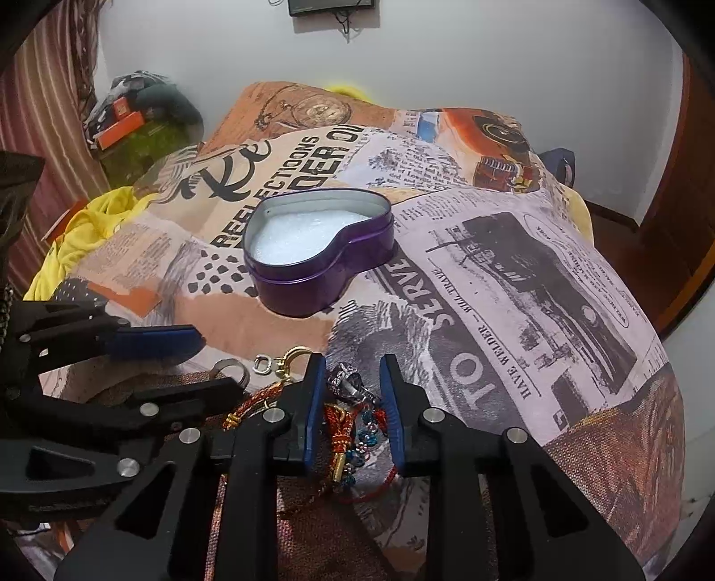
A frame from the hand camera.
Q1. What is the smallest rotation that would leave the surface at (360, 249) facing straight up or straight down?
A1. 87°.

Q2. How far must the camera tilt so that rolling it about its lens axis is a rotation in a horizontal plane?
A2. 46°.

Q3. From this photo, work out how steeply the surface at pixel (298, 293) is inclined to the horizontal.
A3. 89°.

